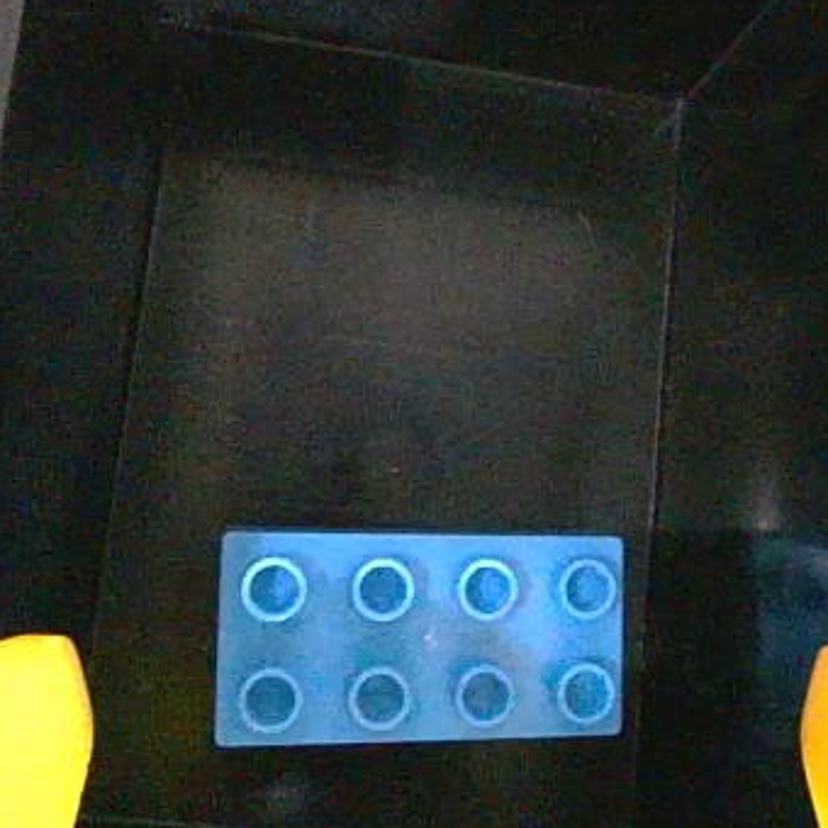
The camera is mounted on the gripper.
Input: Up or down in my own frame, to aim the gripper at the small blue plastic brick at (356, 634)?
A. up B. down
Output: B
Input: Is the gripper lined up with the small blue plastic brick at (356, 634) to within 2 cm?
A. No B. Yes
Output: A
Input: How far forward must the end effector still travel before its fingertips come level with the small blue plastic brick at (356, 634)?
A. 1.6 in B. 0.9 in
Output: A
